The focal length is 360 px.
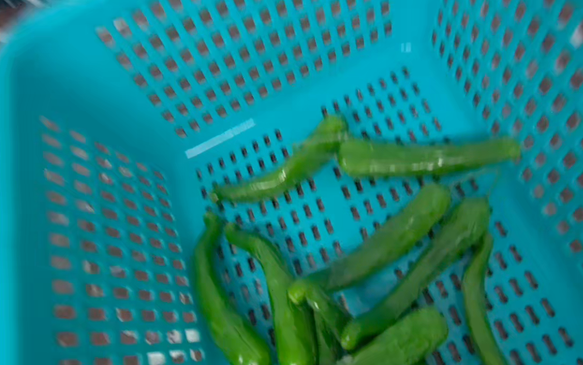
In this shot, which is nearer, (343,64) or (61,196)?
(61,196)

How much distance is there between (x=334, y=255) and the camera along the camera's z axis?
0.224 m

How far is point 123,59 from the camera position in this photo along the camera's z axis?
9.29 inches

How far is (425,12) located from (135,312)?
249mm

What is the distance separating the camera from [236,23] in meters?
0.236

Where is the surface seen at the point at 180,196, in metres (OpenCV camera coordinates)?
(-0.078, 0.011, 0.274)

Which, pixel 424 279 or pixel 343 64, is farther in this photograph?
pixel 343 64

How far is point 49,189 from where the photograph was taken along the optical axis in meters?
0.191

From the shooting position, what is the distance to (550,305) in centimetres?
17.8

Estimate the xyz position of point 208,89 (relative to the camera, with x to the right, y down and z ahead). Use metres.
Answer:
(-0.055, -0.058, 0.265)

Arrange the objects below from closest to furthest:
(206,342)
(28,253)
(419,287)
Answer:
1. (28,253)
2. (419,287)
3. (206,342)

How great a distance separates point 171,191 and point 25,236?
109 millimetres

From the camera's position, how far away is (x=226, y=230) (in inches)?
9.73

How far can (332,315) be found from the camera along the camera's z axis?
18.5cm

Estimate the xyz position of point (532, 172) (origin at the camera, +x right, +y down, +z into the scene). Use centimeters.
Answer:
(13.7, -0.6, 19.2)

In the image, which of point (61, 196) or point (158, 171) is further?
point (158, 171)

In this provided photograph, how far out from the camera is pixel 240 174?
0.274 metres

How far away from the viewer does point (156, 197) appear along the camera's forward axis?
0.839ft

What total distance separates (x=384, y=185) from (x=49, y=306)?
0.603 feet

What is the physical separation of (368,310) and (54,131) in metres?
0.189

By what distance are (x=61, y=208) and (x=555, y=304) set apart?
0.259m

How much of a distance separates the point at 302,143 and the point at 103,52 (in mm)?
123

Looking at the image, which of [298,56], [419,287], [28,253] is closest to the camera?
[28,253]
